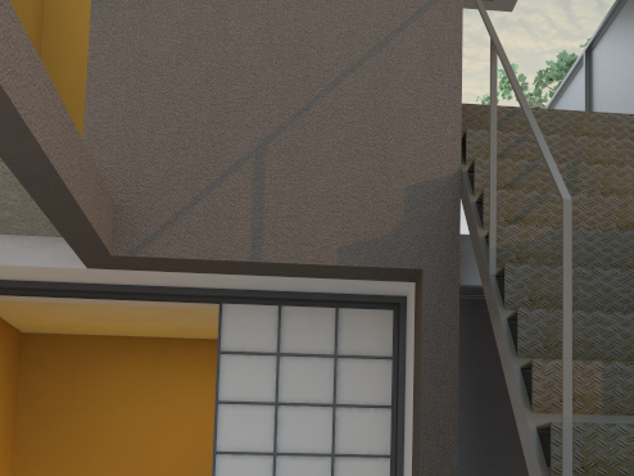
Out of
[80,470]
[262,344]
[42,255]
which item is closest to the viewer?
[42,255]

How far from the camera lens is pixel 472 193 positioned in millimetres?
5174

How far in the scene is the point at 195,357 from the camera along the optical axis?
8.64 metres

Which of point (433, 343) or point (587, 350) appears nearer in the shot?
point (587, 350)

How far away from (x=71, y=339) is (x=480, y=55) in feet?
37.9

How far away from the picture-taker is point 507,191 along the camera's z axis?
4.90 m

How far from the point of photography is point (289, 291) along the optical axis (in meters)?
5.93

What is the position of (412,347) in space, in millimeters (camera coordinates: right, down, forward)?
(471, 539, 5579)

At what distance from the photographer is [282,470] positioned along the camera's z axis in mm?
5816

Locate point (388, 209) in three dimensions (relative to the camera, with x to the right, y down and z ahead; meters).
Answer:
(0.34, -0.13, 5.35)

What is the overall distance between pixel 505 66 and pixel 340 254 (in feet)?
4.30

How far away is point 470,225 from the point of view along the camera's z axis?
506cm

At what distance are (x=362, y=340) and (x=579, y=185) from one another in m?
1.49

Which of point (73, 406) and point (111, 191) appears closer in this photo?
point (111, 191)

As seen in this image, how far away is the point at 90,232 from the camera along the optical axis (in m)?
4.85

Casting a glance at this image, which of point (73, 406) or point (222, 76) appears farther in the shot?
point (73, 406)

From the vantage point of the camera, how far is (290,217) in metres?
5.33

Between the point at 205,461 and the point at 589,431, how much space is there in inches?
213

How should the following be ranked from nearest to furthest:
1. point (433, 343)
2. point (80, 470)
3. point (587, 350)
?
1. point (587, 350)
2. point (433, 343)
3. point (80, 470)

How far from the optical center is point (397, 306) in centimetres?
601

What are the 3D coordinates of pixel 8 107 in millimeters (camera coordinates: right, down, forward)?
(-875, -367, 3409)

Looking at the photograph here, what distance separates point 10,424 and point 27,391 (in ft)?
1.02

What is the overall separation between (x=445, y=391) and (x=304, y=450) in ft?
3.38
